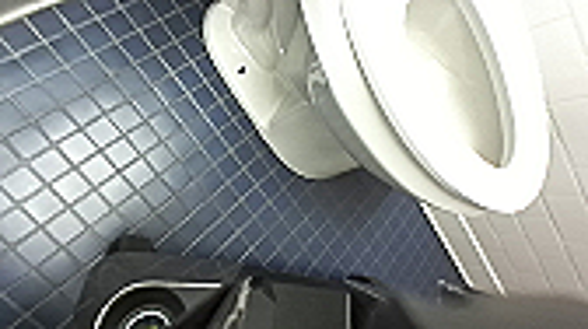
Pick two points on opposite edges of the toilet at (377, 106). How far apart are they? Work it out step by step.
Real size ≈ 56.3 cm
Edge pixels: (243, 106), (544, 106)
Size in pixels = 544 − 243 = 301 px
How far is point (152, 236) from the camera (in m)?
0.632
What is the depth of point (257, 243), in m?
0.740
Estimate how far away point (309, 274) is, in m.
0.805
